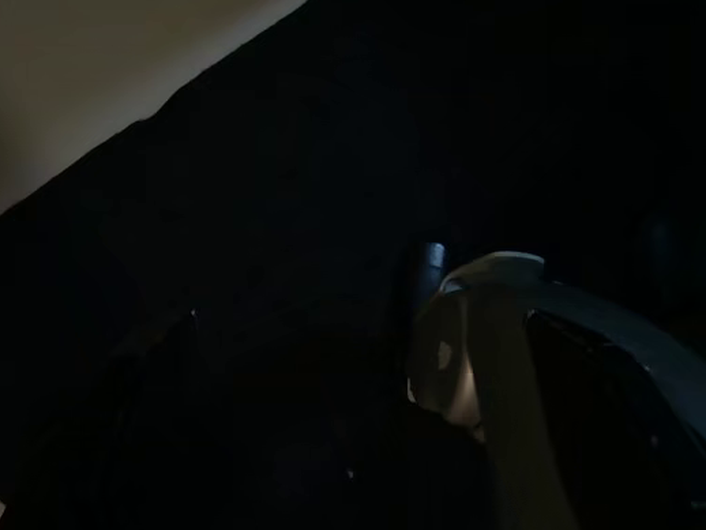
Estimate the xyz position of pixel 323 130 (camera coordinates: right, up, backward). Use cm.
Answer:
(-3.1, 14.9, -61.8)

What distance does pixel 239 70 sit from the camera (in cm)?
61.2

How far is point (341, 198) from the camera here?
2.075ft

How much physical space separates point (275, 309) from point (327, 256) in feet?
0.28

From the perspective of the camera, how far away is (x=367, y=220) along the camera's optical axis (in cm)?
63.5

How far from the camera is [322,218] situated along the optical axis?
63.5 cm

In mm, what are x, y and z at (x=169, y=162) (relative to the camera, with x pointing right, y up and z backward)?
(-206, 115, -622)

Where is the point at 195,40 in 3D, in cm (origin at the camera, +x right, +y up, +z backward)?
(-17.4, 24.9, -61.1)

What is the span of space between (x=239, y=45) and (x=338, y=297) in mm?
300

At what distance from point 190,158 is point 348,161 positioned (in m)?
0.18

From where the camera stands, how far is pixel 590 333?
0.10 meters

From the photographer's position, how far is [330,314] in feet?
2.08

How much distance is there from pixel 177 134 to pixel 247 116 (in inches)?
3.19

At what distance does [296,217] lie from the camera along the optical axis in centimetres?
63.4

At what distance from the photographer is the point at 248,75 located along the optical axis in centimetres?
61.2

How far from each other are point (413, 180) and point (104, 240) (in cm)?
36.2

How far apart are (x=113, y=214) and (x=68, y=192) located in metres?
0.06

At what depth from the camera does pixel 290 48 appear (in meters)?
0.61
